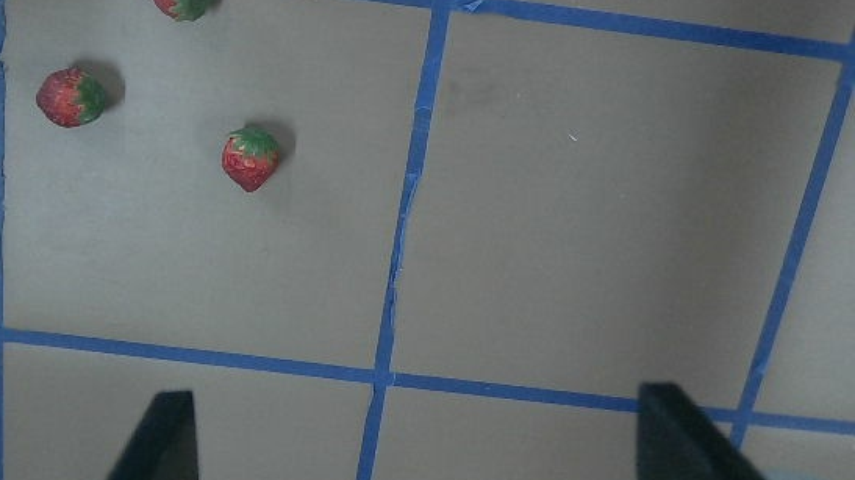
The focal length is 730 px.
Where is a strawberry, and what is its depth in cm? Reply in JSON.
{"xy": [252, 155], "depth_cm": 39.3}
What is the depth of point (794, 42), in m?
0.403
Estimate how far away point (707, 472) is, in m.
0.116
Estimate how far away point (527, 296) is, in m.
0.443
